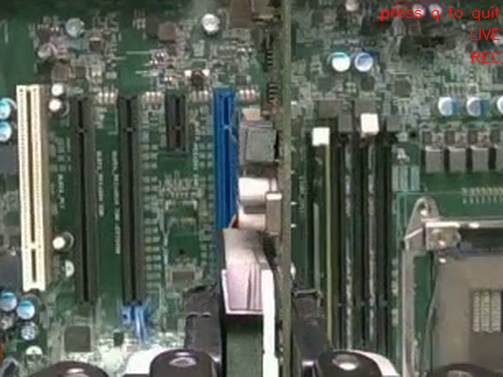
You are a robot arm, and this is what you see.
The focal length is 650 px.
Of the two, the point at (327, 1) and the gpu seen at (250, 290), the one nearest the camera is the gpu seen at (250, 290).
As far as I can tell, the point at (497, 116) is 287 mm from the camera.
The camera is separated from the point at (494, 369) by 302 mm.
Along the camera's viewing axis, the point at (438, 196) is 291 mm out.
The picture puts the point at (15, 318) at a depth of 280 mm.
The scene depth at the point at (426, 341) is 298 mm.
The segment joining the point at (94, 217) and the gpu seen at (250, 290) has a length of 148 mm.
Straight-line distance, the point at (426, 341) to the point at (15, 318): 179 mm.
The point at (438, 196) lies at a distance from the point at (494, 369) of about 81 mm.
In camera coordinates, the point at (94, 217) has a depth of 275 mm.
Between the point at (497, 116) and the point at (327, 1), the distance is 90 mm.
